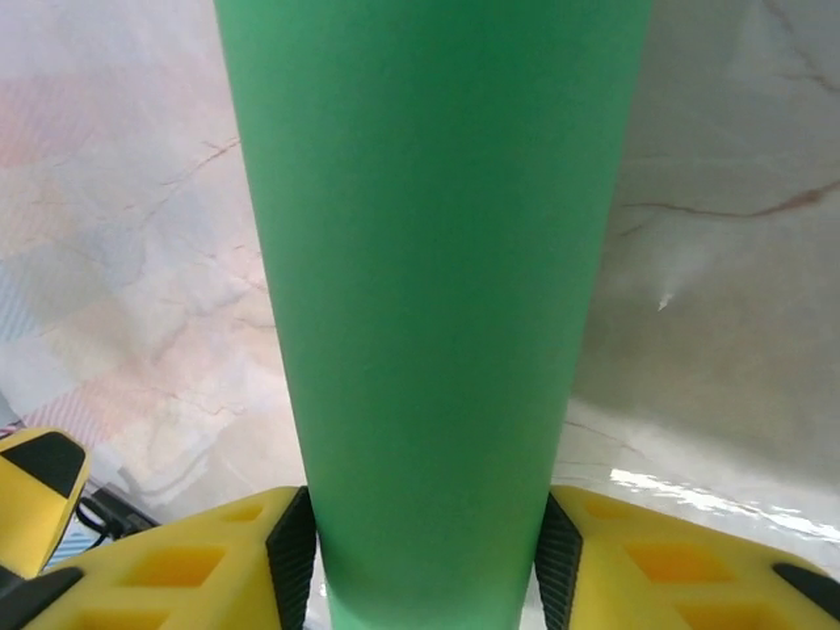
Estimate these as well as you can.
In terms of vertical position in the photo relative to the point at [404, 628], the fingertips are further up.
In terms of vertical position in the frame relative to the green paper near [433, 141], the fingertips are further down.
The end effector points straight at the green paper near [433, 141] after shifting 0.0 centimeters to the right and 6.6 centimeters up.
